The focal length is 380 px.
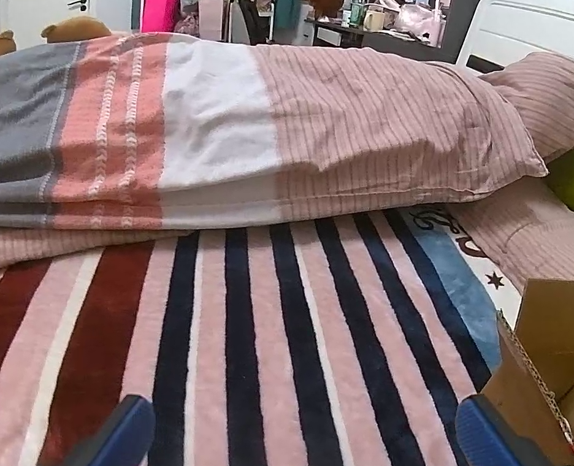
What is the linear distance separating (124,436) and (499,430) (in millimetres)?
107

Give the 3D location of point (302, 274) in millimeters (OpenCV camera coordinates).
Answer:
(20, 54, 493)

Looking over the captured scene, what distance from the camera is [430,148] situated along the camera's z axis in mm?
531

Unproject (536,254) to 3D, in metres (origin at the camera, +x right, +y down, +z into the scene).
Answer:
(0.381, 0.020, 0.485)

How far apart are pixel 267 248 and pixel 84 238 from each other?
10.39 inches

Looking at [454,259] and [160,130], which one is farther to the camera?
[454,259]

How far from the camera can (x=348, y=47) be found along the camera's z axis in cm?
151.1

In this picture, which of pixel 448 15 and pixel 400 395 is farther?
pixel 448 15

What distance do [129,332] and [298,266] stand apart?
238 millimetres

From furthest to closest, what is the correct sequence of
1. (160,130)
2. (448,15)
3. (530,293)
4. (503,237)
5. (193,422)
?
1. (448,15)
2. (503,237)
3. (160,130)
4. (193,422)
5. (530,293)

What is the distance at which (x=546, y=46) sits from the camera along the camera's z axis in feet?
2.825

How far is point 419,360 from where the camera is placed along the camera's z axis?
1.253ft

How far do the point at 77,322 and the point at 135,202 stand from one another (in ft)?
0.585

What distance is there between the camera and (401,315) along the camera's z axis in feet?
1.445

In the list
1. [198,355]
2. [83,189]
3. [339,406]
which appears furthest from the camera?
[83,189]

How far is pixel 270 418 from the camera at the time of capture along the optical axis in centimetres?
31.0

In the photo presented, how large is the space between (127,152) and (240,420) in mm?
378

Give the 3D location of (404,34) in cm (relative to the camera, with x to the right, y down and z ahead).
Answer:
(48.4, -87.7, 140.9)

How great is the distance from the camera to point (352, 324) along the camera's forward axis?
1.384 ft

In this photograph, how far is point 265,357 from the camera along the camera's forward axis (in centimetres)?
37.0

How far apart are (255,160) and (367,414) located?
348mm

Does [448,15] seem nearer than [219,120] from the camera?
No

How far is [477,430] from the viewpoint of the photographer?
8.6 centimetres
